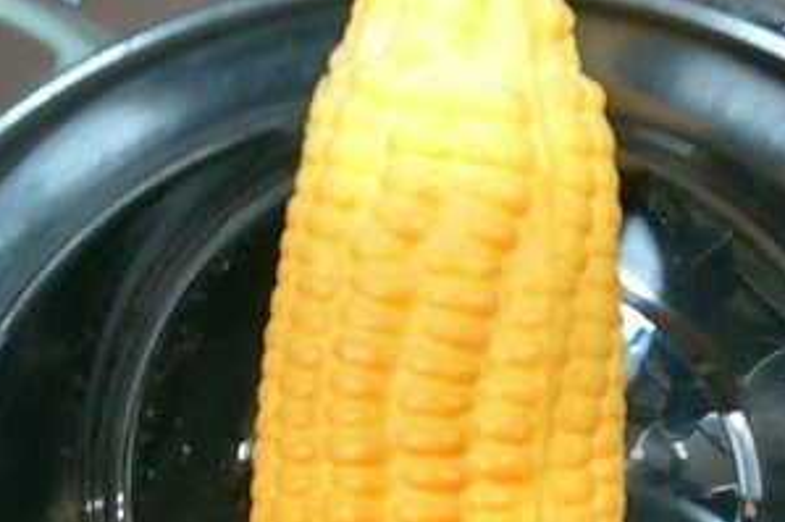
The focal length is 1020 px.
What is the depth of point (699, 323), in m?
0.258
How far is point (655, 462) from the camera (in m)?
0.263
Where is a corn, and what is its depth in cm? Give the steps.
Position in the image: (439, 410)
Edges: (263, 371), (622, 387)
Span in the image = √((622 - 263)² + (387 - 371)²) = 359 px
Physical span ≈ 4.4 cm
Distance = focal length × physical span / span in the image = 1020 × 4.4 / 359 = 12.5 cm
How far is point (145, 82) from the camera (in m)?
0.152
